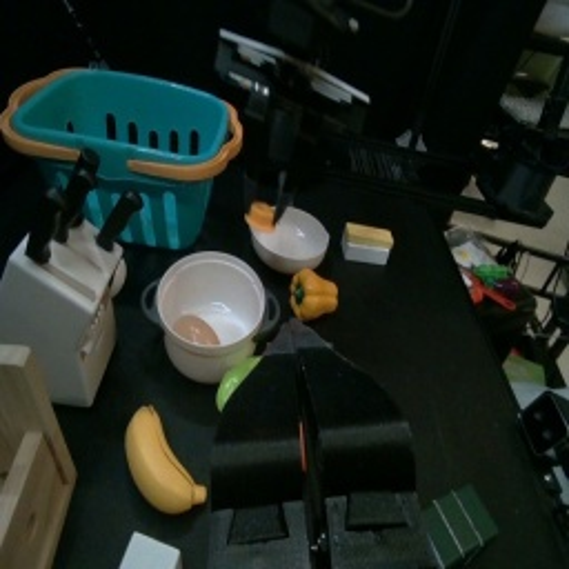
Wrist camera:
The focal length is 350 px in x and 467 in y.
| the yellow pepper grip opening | 5.6 cm |
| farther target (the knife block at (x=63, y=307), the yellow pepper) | the yellow pepper |
